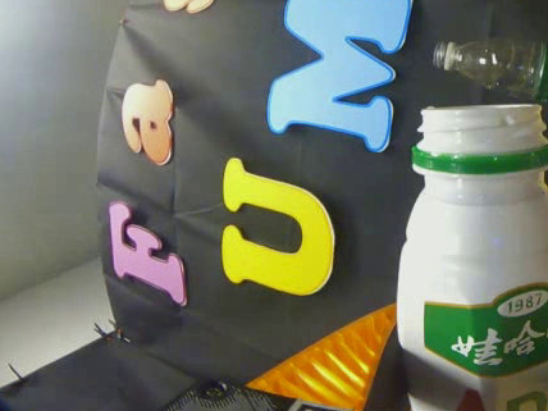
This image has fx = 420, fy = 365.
The point at (x=503, y=124) has a depth from the camera of 3.4 in.
Seen from the camera, of the point at (x=297, y=132) and the point at (x=425, y=74) the further one is the point at (x=297, y=132).
The picture puts the point at (x=391, y=55) at a depth of 29.6 in.
The point at (x=272, y=313) lies at roughly 41.5 in from the camera.
